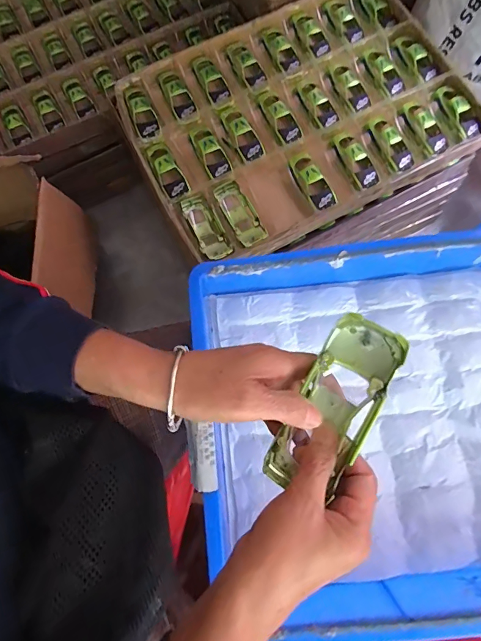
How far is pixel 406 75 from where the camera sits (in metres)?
0.76

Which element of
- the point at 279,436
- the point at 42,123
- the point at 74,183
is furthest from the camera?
the point at 74,183

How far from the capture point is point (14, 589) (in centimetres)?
29.3

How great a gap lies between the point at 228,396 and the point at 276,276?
0.885 ft

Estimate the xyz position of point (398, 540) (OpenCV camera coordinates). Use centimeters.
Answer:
(16.9, 23.5, 43.3)

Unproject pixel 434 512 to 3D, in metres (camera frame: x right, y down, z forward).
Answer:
(0.208, 0.205, 0.432)

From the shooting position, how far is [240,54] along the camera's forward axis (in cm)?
77.3

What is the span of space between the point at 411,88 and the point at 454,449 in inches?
26.69

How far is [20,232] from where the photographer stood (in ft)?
3.27

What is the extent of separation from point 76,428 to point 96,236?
75.7 centimetres

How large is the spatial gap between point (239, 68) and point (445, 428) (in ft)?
2.50

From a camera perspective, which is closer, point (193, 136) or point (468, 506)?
point (468, 506)

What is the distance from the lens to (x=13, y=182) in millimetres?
849

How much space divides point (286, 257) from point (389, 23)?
0.72 m

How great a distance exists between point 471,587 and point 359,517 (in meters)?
0.25

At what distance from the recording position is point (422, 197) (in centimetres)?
86.2

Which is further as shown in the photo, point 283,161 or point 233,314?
point 283,161

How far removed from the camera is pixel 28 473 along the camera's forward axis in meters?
0.32

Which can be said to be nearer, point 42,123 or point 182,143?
point 182,143

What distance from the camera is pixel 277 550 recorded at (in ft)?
0.80

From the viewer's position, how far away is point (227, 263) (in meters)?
0.42

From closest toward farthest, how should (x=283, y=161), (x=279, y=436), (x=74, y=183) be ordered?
(x=279, y=436)
(x=283, y=161)
(x=74, y=183)

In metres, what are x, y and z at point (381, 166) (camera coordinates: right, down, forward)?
(0.275, -0.304, 0.741)
